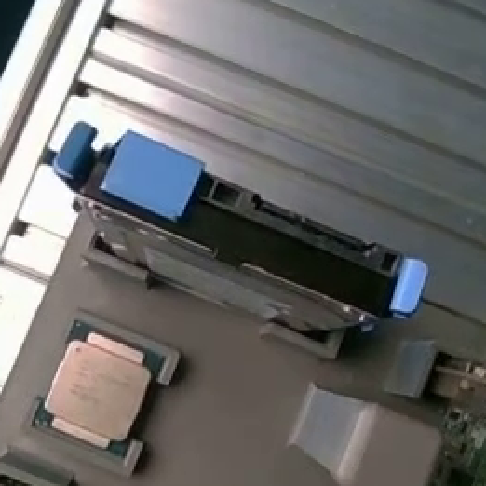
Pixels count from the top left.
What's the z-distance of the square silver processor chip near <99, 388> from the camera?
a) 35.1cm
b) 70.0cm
a) 35.1cm
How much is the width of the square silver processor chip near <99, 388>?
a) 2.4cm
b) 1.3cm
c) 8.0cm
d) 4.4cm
d) 4.4cm
